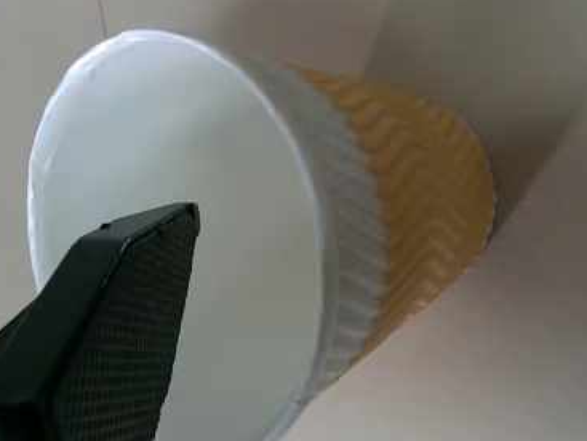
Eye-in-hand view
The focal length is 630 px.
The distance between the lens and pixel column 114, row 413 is 74mm.
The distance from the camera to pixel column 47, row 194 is 136mm.
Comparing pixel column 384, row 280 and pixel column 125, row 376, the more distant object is pixel column 384, row 280.
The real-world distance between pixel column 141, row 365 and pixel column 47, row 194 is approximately 69mm.
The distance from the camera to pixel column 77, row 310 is 68mm.
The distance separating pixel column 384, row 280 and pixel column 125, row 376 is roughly 49mm.
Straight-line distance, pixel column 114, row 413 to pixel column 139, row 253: 18mm.
